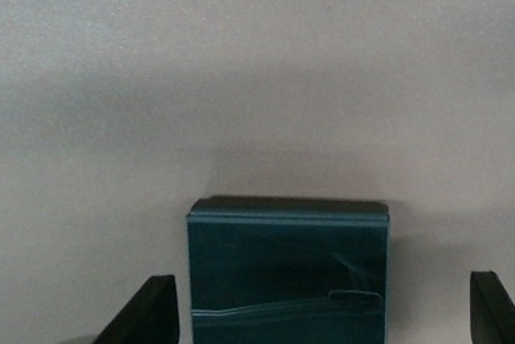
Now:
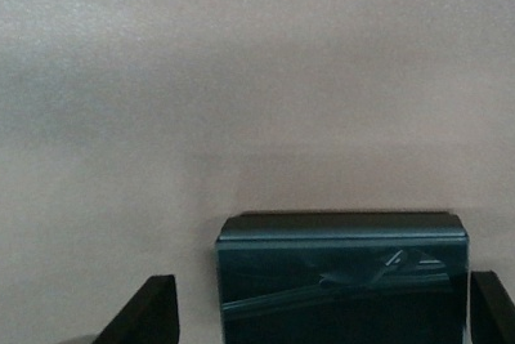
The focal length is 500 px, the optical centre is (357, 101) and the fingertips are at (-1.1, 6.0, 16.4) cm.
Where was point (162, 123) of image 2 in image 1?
[151, 120]
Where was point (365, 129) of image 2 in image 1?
[315, 131]
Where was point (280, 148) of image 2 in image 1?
[244, 144]
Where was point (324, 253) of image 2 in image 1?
[277, 231]
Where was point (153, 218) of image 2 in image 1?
[138, 200]
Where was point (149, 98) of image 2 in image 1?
[141, 100]
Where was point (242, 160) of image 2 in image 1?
[214, 153]
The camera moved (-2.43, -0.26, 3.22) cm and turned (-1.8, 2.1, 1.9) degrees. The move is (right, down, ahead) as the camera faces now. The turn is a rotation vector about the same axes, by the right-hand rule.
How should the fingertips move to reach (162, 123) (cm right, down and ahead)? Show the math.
Match in image 1: (151, 120)
Lens distortion: small
With the camera's turn undone = (151, 120) rotated by (1.8, -2.1, -1.9) degrees = (130, 112)
Parallax in x = 130 - 162 = -32 px
Pixels from centre = 130 - 357 = -227 px
Depth = (focal length · move right - pixels from centre · move ahead) / parallax = (500 · (-2.43) - (-227) · 3.22) / (-32) = (-1215 - (-730.94)) / (-32) = -484.06 / (-32) = 15.1 cm
Right of the camera = (x - centre x) · depth / focal length = (162 - 357) · 15.1 / 500 = -5.9 cm
Down from the camera = (y - centre y) · depth / focal length = (123 - 101) · 15.1 / 500 = 0.7 cm
From the fingertips = (right, down, depth) - fingertips = (-5.9, 0.7, 15.1) - (-1.1, 6.0, 16.4) = (-4.8, -5.3, -1.3) cm
If I closed now, would that point be between the fingertips? no
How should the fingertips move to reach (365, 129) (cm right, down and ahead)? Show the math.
Match in image 1: (315, 131)
Lens distortion: small
With the camera's turn undone = (315, 131) rotated by (1.8, -2.1, -1.9) degrees = (297, 117)
Parallax in x = 297 - 365 = -68 px
Pixels from centre = 297 - 357 = -60 px
Depth = (focal length · move right - pixels from centre · move ahead) / parallax = (500 · (-2.43) - (-60) · 3.22) / (-68) = (-1215 - (-193.2)) / (-68) = -1021.8 / (-68) = 15.0 cm
Right of the camera = (x - centre x) · depth / focal length = (365 - 357) · 15.0 / 500 = 0.2 cm
Down from the camera = (y - centre y) · depth / focal length = (129 - 101) · 15.0 / 500 = 0.8 cm
From the fingertips = (right, down, depth) - fingertips = (0.2, 0.8, 15.0) - (-1.1, 6.0, 16.4) = (1.3, -5.2, -1.4) cm
If I closed now, would that point be between the fingertips? no
